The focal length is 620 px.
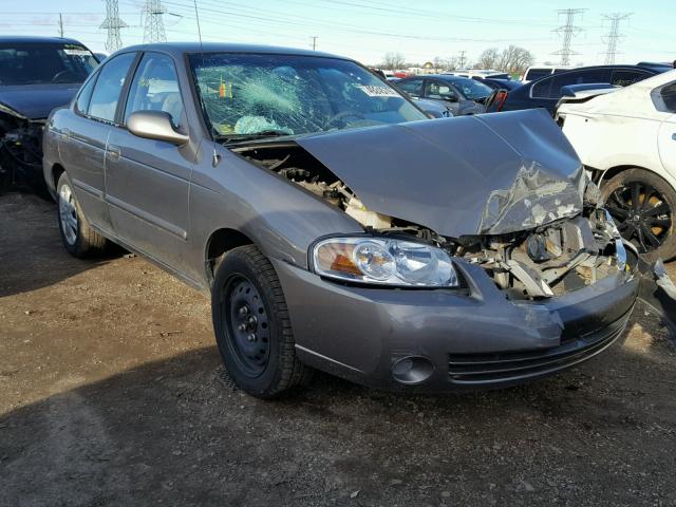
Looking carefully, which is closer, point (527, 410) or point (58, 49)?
point (527, 410)

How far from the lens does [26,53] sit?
858cm

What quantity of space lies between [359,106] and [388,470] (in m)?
2.34

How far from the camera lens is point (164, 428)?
2.79 meters

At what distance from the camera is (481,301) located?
2406 millimetres

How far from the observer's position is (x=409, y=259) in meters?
2.48

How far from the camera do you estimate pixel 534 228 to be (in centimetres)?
288

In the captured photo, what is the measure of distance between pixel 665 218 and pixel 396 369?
11.3ft

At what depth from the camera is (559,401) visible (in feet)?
9.86

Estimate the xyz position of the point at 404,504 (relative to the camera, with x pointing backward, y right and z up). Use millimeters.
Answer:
(-2273, 244, -926)

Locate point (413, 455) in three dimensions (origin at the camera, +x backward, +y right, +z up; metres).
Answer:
(-2.57, 0.32, -0.84)

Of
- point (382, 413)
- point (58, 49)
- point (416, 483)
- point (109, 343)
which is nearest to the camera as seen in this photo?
point (416, 483)

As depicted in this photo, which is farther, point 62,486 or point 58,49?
point 58,49

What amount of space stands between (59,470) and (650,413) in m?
2.64

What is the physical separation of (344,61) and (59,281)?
108 inches

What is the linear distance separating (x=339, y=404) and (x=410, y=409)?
0.34 metres

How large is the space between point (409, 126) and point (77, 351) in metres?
2.29

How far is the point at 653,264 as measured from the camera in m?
3.23

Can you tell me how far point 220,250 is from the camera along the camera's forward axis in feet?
10.6

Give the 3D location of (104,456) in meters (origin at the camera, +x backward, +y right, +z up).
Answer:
(-2.59, -0.98, -0.85)

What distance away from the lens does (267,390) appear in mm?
2861

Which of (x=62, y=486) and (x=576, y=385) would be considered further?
(x=576, y=385)

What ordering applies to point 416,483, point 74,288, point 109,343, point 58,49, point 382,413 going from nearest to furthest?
point 416,483
point 382,413
point 109,343
point 74,288
point 58,49
